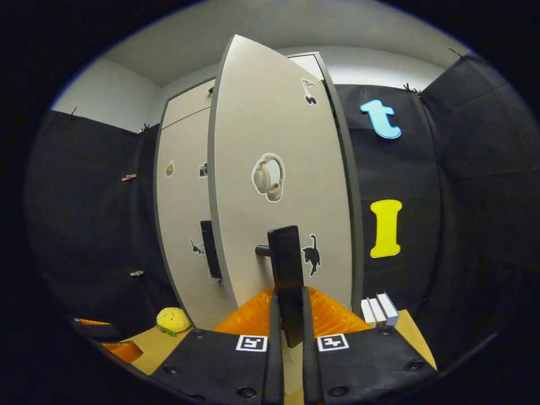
From where the picture was taken, point (x=216, y=273) is about 35.4 cm away.
The depth of point (x=166, y=251) is 42.6 cm.
A string stretched from point (x=288, y=75) to point (x=166, y=251) would measure 54.6 cm.
The camera depth at point (x=359, y=270) is 30.2 cm.
Comparing point (x=165, y=316) with point (x=281, y=211), the nearer to the camera is point (x=281, y=211).
Ranking point (x=288, y=75) and point (x=191, y=250) by depth, the farther comes out as point (x=191, y=250).
Straight-line distance, point (x=165, y=316) to point (x=359, y=270): 85.9 cm.
